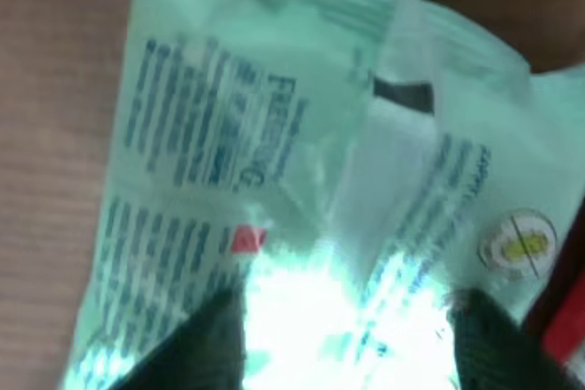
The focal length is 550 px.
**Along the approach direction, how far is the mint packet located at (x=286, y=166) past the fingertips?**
0.4 inches

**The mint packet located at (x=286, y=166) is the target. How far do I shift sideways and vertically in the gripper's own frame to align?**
left by 0.4 inches and up by 1.0 inches

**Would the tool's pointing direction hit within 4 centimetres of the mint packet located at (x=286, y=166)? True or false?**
true

